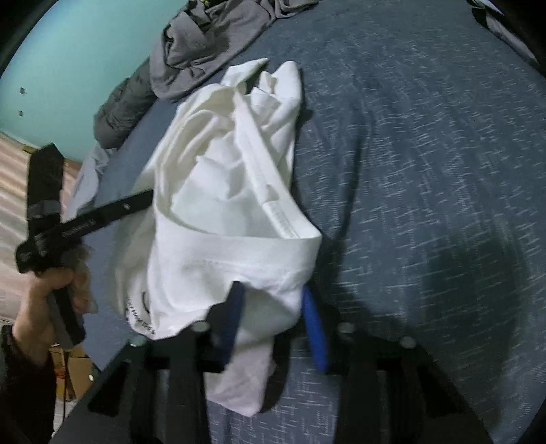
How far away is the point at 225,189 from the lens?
149mm

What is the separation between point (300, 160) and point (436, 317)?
15.8 centimetres

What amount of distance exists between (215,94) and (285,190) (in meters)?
0.135

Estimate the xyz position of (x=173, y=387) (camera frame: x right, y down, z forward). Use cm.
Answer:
(-3.0, 4.6, 4.5)

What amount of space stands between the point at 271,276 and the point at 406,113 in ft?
0.539

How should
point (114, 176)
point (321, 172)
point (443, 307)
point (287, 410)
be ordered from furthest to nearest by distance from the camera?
point (114, 176), point (321, 172), point (287, 410), point (443, 307)

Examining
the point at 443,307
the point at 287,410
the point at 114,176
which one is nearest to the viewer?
the point at 443,307

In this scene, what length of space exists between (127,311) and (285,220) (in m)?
0.178

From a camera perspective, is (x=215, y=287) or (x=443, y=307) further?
(x=215, y=287)

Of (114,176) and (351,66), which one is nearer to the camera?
(351,66)

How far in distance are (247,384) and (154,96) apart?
1.002 metres

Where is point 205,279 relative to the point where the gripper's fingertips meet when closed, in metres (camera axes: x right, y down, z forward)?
(-0.045, -0.006, 0.001)

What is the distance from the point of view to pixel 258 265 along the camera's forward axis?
11.9cm

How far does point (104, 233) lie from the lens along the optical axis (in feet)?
1.647

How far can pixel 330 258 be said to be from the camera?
0.447ft

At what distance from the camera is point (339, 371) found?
0.059 meters

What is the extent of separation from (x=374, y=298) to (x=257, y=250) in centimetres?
7.6

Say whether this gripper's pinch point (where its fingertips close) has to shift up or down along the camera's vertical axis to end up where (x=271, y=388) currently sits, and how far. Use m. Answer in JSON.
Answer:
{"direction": "down", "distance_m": 0.074}

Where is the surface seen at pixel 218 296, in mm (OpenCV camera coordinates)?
(-35, 40, 128)

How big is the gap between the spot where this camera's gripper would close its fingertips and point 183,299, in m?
0.065

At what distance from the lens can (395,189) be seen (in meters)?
0.123

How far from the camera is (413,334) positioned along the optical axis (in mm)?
89

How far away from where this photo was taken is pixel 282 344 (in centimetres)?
12.9

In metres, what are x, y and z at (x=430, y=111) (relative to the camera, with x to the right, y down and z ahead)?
(0.127, -0.099, 0.111)

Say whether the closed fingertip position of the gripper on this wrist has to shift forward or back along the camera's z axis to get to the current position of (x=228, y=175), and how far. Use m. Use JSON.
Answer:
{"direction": "forward", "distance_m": 0.024}

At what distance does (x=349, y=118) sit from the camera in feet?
0.505
